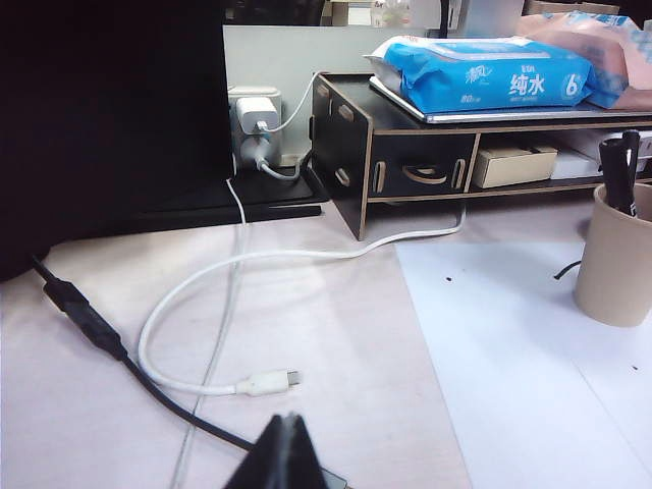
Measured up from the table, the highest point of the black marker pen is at 136 millimeters.
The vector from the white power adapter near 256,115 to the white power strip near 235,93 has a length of 53 millimeters.
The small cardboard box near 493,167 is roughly 38 millimeters across.
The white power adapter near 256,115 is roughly 47 millimeters across.
